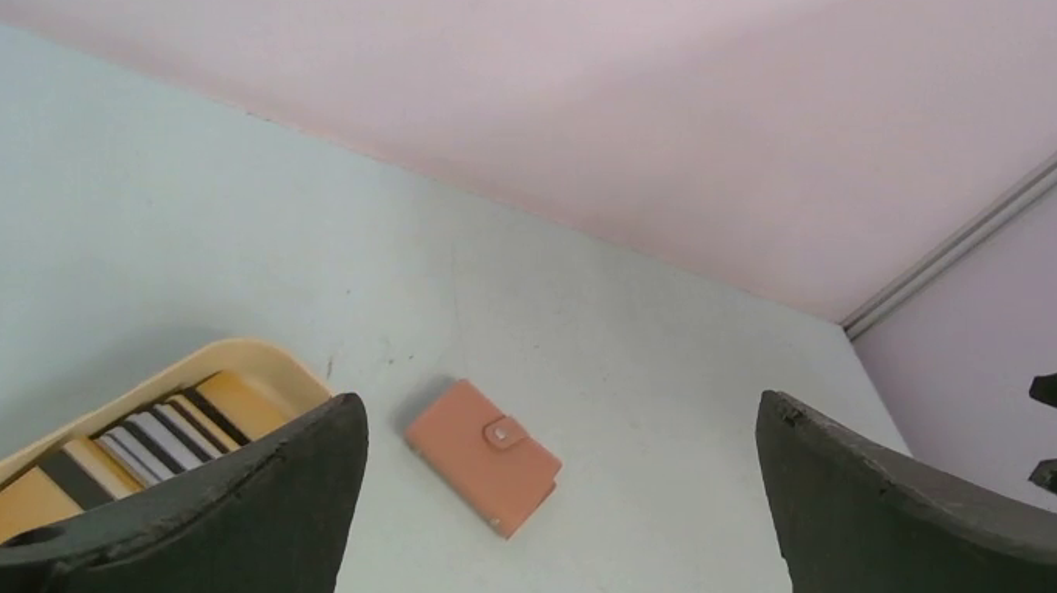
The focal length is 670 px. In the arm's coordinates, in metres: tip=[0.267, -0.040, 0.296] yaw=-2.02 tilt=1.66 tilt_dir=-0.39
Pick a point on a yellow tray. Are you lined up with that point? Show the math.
Yellow tray: pixel (256, 358)
Where the gripper would land, going straight down: below the picture
Error right in the picture ≈ -0.068 m
Error up in the picture ≈ 0.186 m
Picture right, in the arm's axes = (cos(yaw), sin(yaw)) = (cos(-2.02), sin(-2.02)) = (-0.434, -0.901)
Picture up, in the arm's axes = (-sin(yaw), cos(yaw)) = (0.901, -0.434)
Move = error right * picture right + error up * picture up = -0.068 * (-0.434, -0.901) + 0.186 * (0.901, -0.434) = (0.197, -0.019) m
Goal = tip + move = (0.267, -0.040) + (0.197, -0.019) = (0.464, -0.059) m
Distance to move = sqrt(0.197^2 + (-0.019)^2) = 0.198 m
Lined up (within 0.02 m)? 0.198 >= 0.02, so no
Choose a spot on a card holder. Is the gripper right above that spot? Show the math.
Card holder: pixel (470, 440)
Where the gripper would land, going straight down: below the picture
Error right in the picture ≈ 0.084 m
Error up in the picture ≈ 0.189 m
Picture right, in the arm's axes = (cos(yaw), sin(yaw)) = (cos(-2.02), sin(-2.02)) = (-0.434, -0.901)
Picture up, in the arm's axes = (-sin(yaw), cos(yaw)) = (0.901, -0.434)
Move = error right * picture right + error up * picture up = 0.084 * (-0.434, -0.901) + 0.189 * (0.901, -0.434) = (0.134, -0.158) m
Goal = tip + move = (0.267, -0.040) + (0.134, -0.158) = (0.401, -0.198) m
Distance to move = sqrt(0.134^2 + (-0.158)^2) = 0.207 m
Lined up (within 0.02 m)? 0.207 >= 0.02, so no
